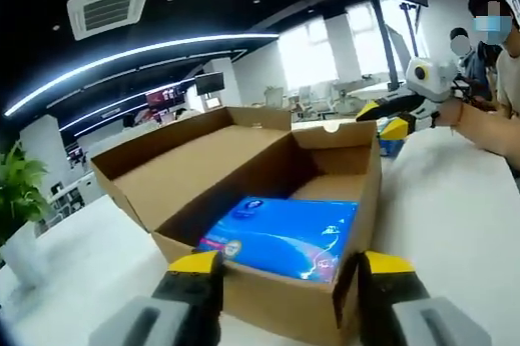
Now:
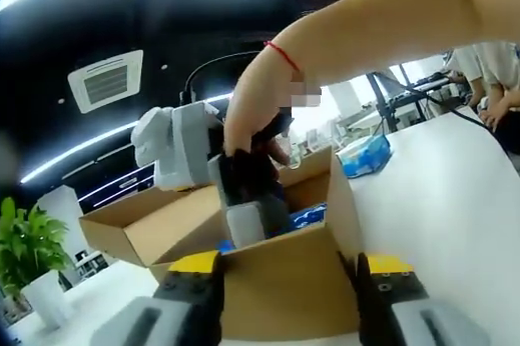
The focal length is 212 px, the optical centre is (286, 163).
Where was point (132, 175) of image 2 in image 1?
[117, 105]
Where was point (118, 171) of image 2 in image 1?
[103, 100]
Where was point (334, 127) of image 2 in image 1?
[328, 89]
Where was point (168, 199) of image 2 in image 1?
[169, 146]
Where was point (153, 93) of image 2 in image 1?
[152, 24]
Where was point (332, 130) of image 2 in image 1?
[326, 91]
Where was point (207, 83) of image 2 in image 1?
[211, 21]
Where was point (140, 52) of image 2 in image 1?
out of view
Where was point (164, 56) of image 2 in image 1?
out of view
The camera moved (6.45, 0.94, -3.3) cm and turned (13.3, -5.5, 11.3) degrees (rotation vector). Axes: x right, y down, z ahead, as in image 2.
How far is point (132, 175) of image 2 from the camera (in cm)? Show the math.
Same point in image 1: (117, 105)
Lens distortion: too large to triangulate
Depth by eye ≈ 467.9 cm
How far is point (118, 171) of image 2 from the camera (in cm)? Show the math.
Same point in image 1: (103, 100)
Lens distortion: too large to triangulate
Depth by eye ≈ 451.2 cm
